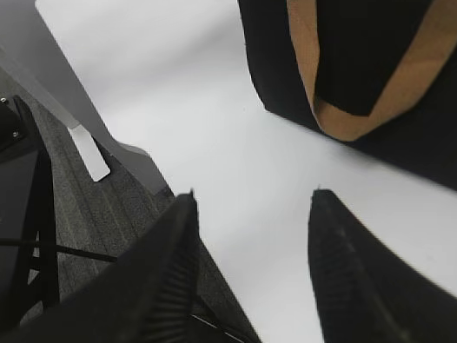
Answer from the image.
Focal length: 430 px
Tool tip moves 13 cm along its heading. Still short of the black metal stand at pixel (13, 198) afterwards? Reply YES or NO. YES
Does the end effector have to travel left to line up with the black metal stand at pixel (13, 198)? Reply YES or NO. YES
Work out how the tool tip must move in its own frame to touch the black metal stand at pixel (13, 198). left by 23.9 cm; down by 16.2 cm; forward by 27.9 cm
